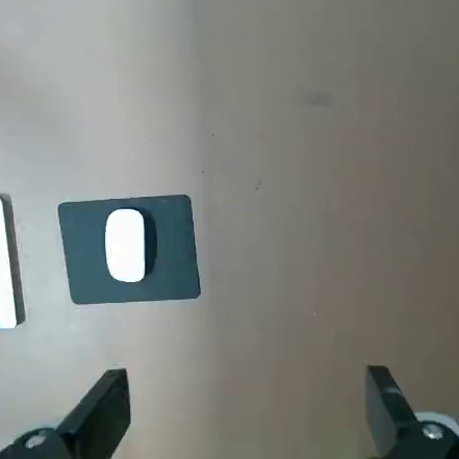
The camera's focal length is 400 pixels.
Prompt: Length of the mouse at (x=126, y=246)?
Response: 11.0 centimeters.

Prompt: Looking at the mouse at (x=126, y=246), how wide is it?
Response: 6.1 centimeters.

